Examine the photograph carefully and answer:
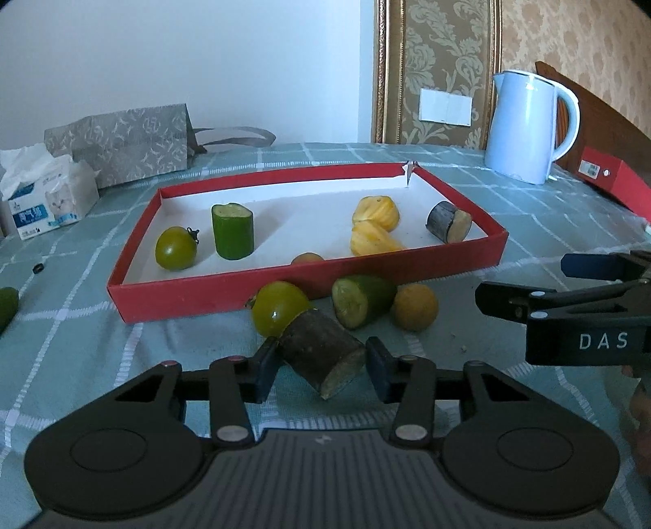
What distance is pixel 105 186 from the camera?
39.8cm

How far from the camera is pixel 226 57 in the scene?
59.3 centimetres

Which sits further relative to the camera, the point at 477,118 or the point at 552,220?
the point at 477,118

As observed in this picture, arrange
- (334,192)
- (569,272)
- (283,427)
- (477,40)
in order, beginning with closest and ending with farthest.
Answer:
(283,427), (569,272), (334,192), (477,40)

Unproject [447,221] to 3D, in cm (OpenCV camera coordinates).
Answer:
(11.1, -4.5, 25.4)

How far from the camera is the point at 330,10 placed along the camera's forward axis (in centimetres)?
57.1

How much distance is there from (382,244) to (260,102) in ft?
2.117

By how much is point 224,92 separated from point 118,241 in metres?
0.561

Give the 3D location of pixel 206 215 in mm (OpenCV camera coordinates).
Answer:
(-127, -61, 311)

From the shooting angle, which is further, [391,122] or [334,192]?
[391,122]

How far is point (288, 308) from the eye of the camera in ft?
0.532

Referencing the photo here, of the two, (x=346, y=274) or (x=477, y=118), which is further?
(x=477, y=118)

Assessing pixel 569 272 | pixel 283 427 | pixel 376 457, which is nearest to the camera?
pixel 376 457

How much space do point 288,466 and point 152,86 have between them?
2.788 ft

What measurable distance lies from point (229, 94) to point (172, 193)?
1.636 feet

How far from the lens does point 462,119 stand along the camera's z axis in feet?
2.364

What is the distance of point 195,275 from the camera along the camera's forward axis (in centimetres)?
22.5

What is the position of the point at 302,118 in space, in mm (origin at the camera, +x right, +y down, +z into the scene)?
(-54, -404, 731)

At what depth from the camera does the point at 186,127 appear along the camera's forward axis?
17.02 inches

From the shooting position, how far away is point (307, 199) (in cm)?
34.2

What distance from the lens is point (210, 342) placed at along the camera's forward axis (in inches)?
6.86

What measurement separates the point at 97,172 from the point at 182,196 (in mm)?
230

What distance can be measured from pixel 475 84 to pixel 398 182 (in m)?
0.606
